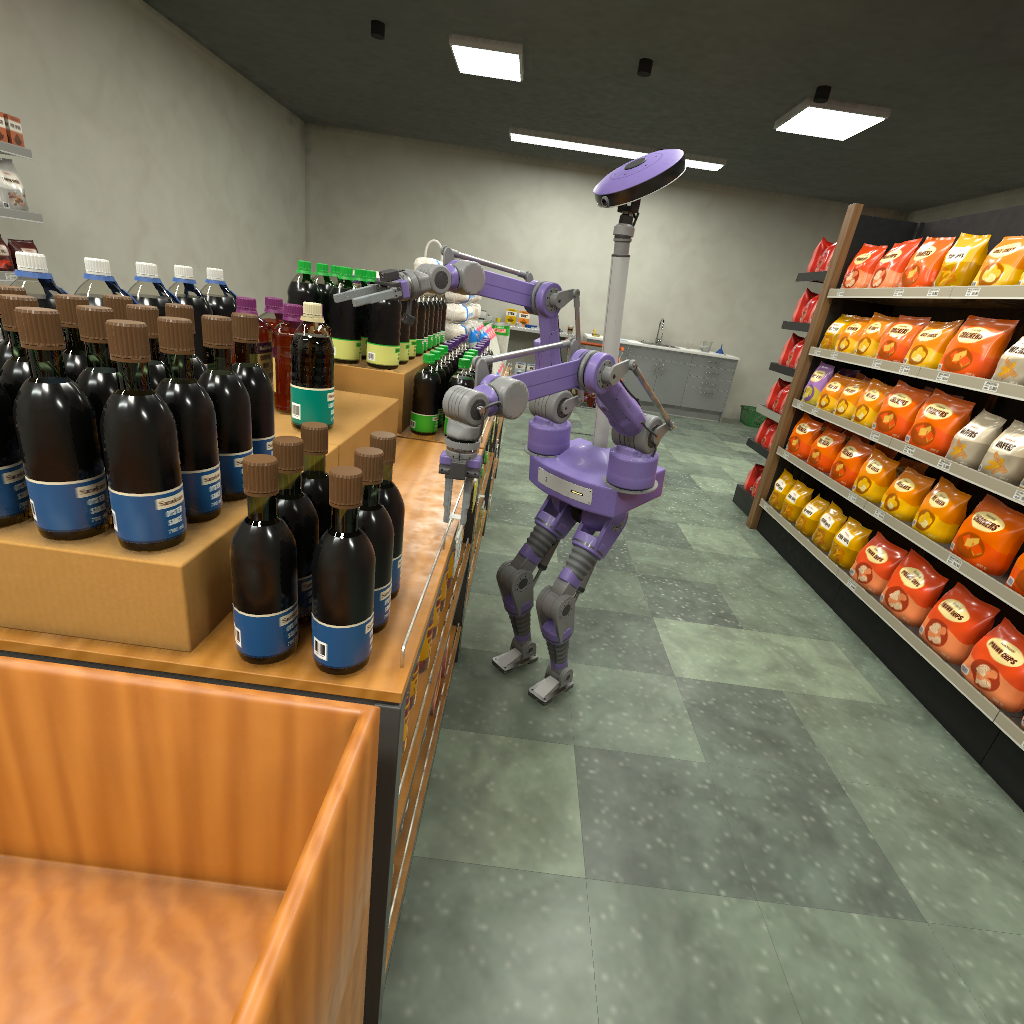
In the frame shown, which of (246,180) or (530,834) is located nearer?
(530,834)

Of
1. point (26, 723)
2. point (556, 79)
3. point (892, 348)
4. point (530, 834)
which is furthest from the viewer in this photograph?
point (556, 79)

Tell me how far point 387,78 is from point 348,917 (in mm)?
6424

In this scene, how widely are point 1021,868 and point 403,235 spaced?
27.154ft

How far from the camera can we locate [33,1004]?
569 mm

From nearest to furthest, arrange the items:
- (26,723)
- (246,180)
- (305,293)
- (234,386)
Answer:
(26,723) → (234,386) → (305,293) → (246,180)

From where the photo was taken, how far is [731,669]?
226.1cm

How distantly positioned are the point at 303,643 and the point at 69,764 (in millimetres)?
280

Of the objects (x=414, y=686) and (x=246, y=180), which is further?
(x=246, y=180)

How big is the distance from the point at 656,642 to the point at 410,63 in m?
5.173

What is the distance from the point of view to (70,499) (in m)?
0.650

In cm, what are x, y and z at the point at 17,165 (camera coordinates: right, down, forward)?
(-306.8, -215.0, 337.1)

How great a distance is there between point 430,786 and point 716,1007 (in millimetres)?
817

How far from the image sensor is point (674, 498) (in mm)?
4274

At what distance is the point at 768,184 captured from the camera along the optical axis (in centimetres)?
685.6

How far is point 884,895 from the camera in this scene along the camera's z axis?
4.667ft

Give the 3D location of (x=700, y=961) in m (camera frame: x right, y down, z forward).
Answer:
(0.422, 1.007, 1.217)

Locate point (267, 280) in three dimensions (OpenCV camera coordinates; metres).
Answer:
(-3.019, -2.858, 6.708)

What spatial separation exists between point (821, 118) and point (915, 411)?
10.825ft

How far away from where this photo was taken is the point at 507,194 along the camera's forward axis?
24.029 feet

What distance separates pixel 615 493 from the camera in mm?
1634

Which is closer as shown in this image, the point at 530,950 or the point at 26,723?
the point at 26,723

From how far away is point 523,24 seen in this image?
3686 millimetres
